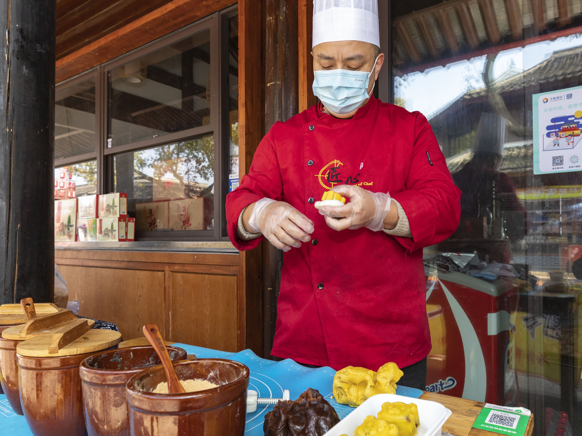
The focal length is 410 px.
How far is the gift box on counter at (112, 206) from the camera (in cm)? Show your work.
Opposite edges: (98, 205), (126, 205)
Actual size parallel to the image plane ≈ 29.0 cm
Size in the image = 126 - 98 = 28 px
Distance = focal length * actual size / size in the image = 410 * 29.0 / 28 = 424.6 cm
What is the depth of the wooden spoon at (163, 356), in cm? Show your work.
Opposite edges: (148, 324), (177, 393)
Actual size parallel to the image plane ≈ 10.8 cm
Size in the image = sqrt((177 - 148)^2 + (393 - 324)^2) = 75 px
Distance = focal length * actual size / size in the image = 410 * 10.8 / 75 = 59.0 cm
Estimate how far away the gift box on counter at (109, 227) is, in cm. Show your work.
Opposite edges: (96, 229), (126, 229)
Actual size parallel to the image plane ≈ 30.0 cm
Size in the image = 126 - 96 = 30 px
Distance = focal length * actual size / size in the image = 410 * 30.0 / 30 = 410.0 cm
